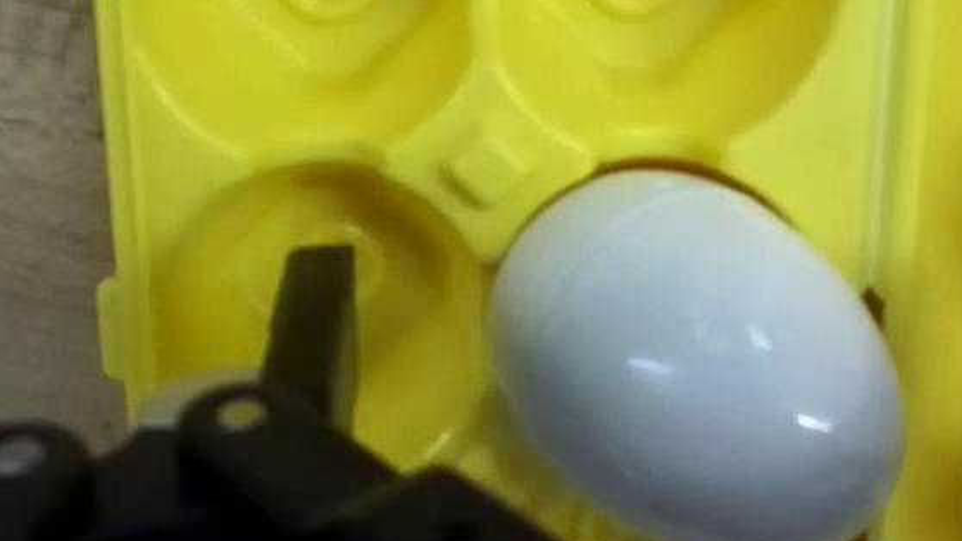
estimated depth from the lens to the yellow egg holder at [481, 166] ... 7 inches
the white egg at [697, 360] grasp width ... 2 inches
